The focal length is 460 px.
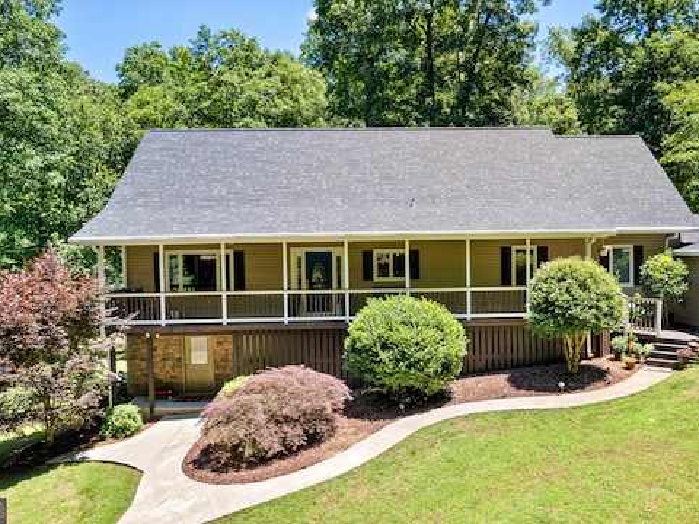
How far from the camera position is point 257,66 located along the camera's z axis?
113 ft

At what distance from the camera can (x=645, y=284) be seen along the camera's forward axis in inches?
552

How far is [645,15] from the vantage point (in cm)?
2850

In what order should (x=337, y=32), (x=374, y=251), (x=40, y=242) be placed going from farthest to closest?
1. (x=337, y=32)
2. (x=40, y=242)
3. (x=374, y=251)

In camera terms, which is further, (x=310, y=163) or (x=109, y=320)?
(x=310, y=163)

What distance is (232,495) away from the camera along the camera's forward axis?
841cm

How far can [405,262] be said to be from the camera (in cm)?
1397

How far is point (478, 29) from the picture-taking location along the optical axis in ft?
92.0

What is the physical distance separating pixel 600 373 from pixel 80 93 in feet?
106

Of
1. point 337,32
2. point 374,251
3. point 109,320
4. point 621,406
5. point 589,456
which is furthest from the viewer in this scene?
point 337,32

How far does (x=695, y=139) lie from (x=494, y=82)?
39.8 ft

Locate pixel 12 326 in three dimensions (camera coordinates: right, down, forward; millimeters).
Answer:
(-7267, 1408, 10862)

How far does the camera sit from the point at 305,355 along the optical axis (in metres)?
13.4

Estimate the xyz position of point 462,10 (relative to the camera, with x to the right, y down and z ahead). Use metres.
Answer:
(7.12, -15.76, 28.54)

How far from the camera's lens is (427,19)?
29.2 m

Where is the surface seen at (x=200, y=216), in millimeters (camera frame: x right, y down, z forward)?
(-4367, -1360, 14254)

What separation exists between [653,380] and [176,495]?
10785 mm

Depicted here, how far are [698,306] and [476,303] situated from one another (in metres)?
7.23

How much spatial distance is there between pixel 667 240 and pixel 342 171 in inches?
457

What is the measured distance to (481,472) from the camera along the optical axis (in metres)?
7.72

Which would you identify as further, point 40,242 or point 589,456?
point 40,242

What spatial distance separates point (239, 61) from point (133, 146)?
9844 millimetres

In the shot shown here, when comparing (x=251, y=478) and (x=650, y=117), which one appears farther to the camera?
(x=650, y=117)
